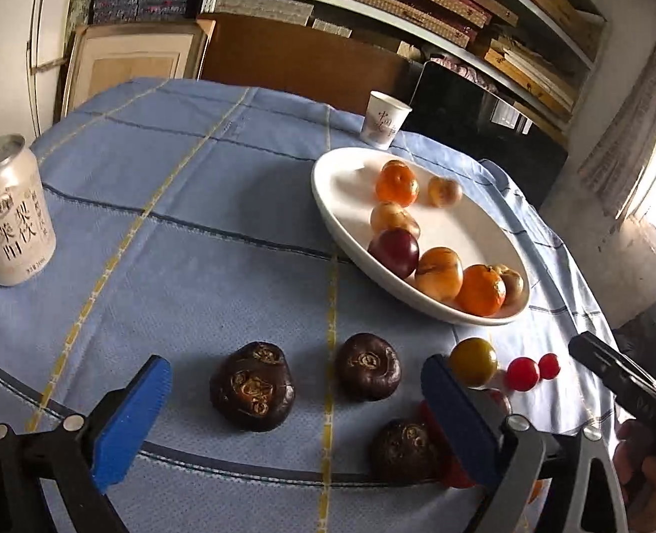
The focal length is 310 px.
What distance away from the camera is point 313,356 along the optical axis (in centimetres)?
18.4

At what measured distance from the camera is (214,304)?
18.5 cm

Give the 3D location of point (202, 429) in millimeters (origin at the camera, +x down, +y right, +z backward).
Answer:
(83, -61, -130)

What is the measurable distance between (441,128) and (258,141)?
109.2 cm

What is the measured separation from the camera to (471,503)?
0.453 ft

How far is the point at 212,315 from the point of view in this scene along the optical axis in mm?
179

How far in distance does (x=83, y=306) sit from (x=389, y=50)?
1408 mm

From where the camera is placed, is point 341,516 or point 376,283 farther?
point 376,283

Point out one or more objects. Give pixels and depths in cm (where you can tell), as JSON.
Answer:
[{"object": "yellow-green tomato", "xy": [473, 361], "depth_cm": 18.8}, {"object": "white oval plate", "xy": [329, 214], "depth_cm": 22.6}, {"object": "paper cup", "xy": [385, 119], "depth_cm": 44.7}, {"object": "white drink can", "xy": [8, 214]}]

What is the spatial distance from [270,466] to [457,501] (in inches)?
4.77

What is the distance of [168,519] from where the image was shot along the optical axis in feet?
0.30

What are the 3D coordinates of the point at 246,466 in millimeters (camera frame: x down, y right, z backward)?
(99, -38, -125)

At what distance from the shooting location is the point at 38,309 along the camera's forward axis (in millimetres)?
128

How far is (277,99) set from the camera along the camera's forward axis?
1.655 feet

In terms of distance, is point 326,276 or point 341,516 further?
point 326,276

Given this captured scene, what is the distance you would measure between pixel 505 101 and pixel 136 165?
5.264 feet

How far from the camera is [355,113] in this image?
3.926 ft

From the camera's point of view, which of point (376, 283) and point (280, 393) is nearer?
point (280, 393)
